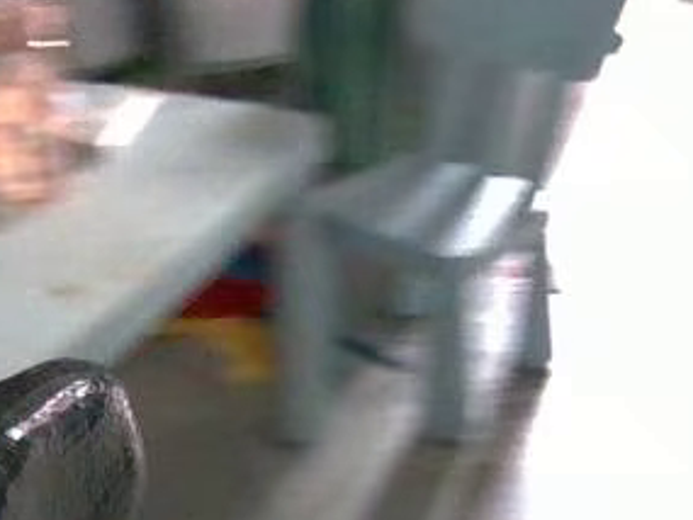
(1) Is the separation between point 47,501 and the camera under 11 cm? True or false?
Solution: true
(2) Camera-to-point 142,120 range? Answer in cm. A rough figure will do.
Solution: The range from the camera to point 142,120 is 113 cm.
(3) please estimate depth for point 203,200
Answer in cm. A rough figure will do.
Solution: Along the camera's viewing axis, point 203,200 is 96 cm out.
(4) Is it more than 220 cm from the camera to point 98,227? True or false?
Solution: false
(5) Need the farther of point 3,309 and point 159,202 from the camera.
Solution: Between point 3,309 and point 159,202, the one lying at greater depth is point 159,202.
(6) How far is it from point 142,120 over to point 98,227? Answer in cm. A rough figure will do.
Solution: Point 142,120 and point 98,227 are 26 cm apart.
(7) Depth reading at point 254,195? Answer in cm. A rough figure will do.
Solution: Measured from the camera, point 254,195 is 98 cm away.
